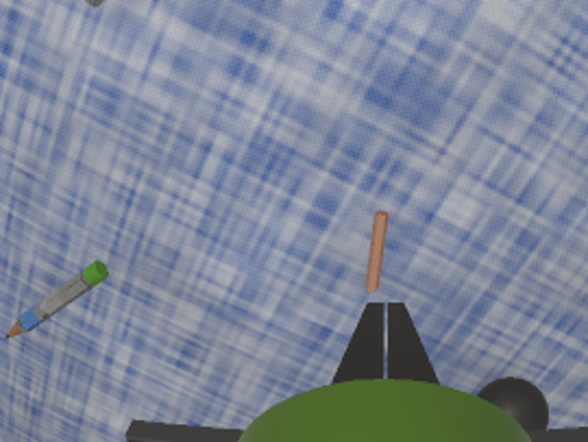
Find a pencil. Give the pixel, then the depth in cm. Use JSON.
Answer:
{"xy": [59, 299], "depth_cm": 29.4}

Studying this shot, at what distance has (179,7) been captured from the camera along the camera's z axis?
0.754 ft

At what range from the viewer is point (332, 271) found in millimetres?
274

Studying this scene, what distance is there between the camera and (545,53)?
215mm

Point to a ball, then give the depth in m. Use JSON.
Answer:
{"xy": [519, 401], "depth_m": 0.258}

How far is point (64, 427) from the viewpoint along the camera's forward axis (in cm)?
35.7

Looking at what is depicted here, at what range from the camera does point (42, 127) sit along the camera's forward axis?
263mm
